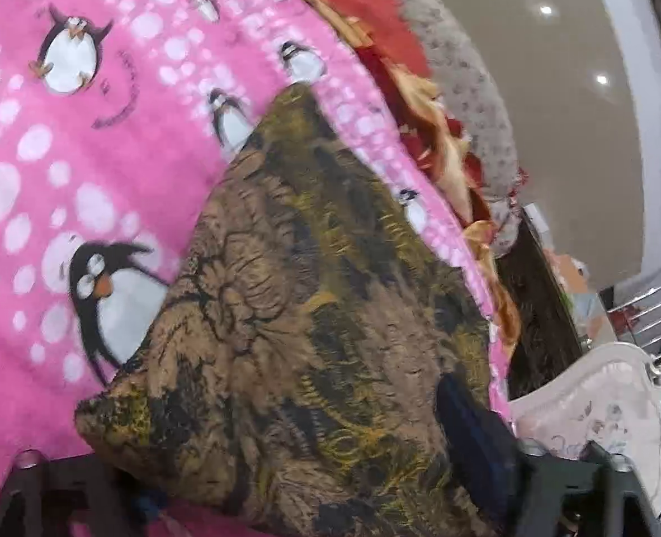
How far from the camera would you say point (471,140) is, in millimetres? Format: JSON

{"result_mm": 995}

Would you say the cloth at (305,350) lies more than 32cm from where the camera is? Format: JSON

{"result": false}

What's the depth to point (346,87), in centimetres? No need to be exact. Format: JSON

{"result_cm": 31}

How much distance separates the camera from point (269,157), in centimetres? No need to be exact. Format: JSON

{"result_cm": 17}

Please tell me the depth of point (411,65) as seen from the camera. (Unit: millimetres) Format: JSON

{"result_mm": 670}

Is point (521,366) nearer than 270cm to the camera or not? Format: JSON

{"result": true}

